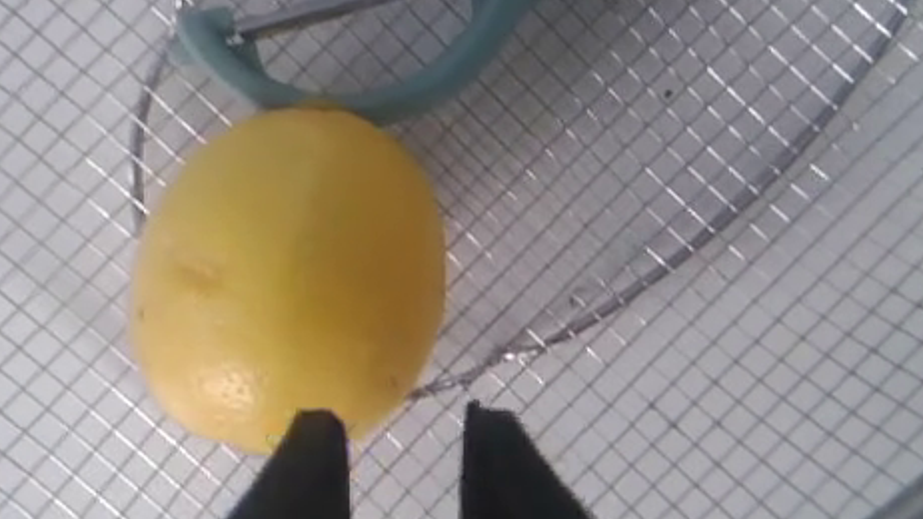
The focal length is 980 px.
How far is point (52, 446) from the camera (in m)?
0.222
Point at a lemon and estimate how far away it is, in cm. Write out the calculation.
Location: (288, 278)
Edge pixels: (132, 279), (444, 279)
Size in the image = 444 - 132 = 312 px
Real size ≈ 5.3 cm
Depth = focal length * real size / size in the image = 980 * 5.3 / 312 = 16.6 cm
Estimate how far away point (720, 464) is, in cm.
23.4
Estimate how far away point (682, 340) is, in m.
0.225
